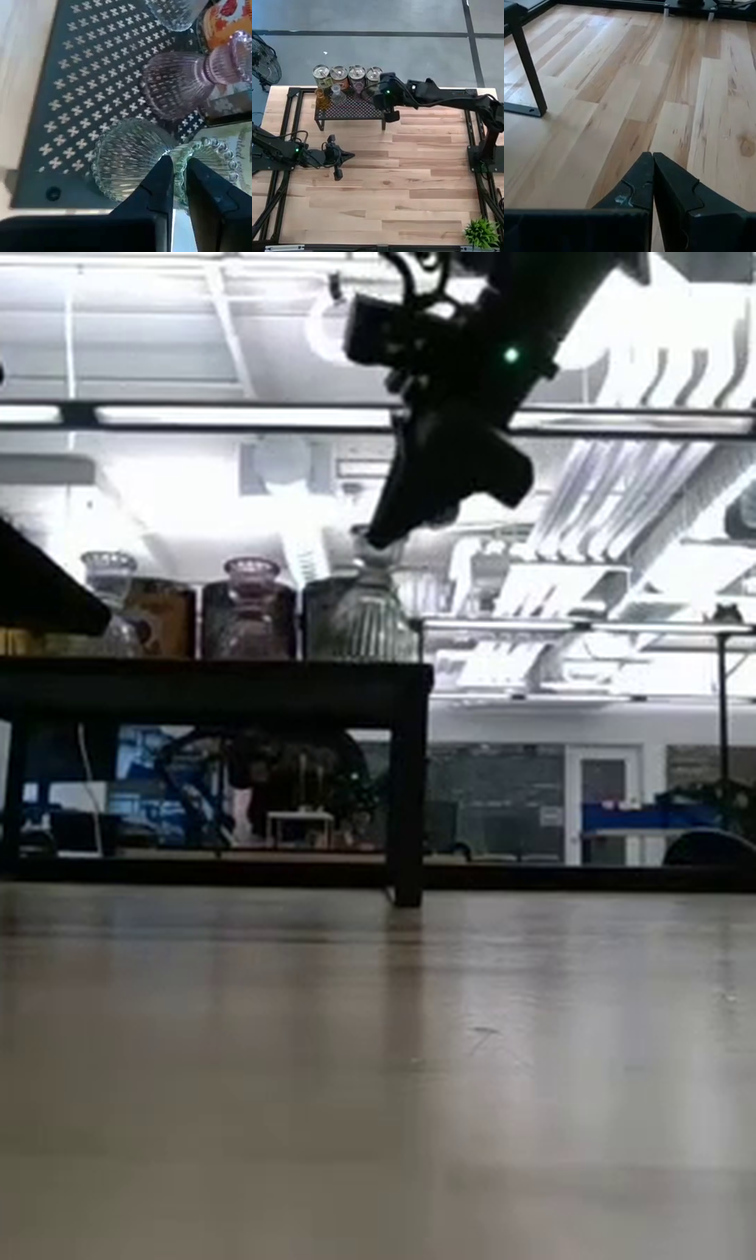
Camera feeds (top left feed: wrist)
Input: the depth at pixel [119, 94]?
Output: approx. 192 millimetres
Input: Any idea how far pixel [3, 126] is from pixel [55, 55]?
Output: approx. 144 millimetres
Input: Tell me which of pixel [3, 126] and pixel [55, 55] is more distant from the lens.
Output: pixel [3, 126]
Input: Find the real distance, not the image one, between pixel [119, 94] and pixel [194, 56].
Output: approx. 74 millimetres
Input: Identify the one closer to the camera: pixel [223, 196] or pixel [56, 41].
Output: pixel [223, 196]
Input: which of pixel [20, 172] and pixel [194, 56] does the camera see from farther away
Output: pixel [194, 56]
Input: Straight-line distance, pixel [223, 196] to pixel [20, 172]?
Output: approx. 133 millimetres
